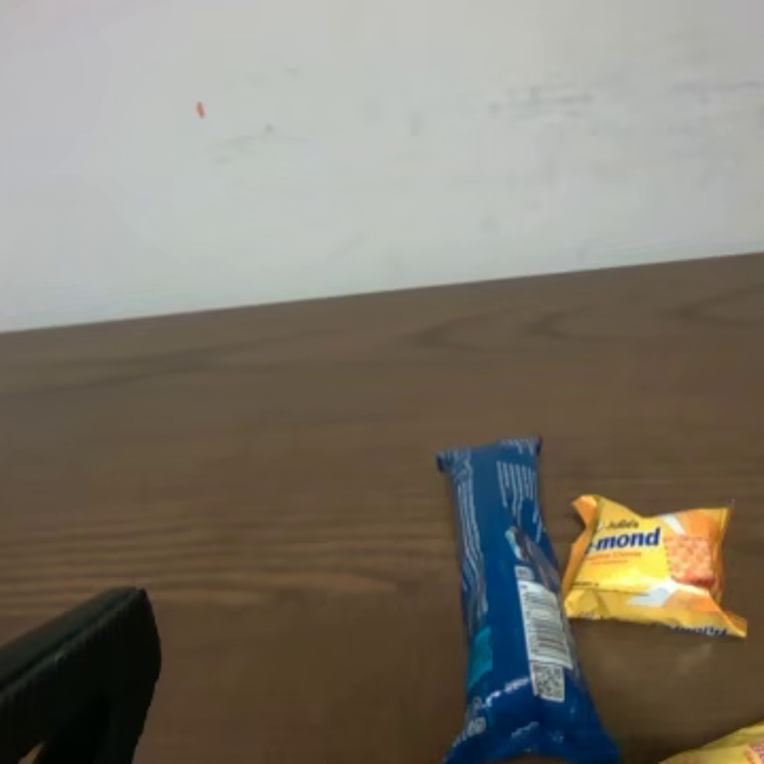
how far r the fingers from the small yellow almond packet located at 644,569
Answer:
20.0 cm
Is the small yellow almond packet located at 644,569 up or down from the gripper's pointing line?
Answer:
down
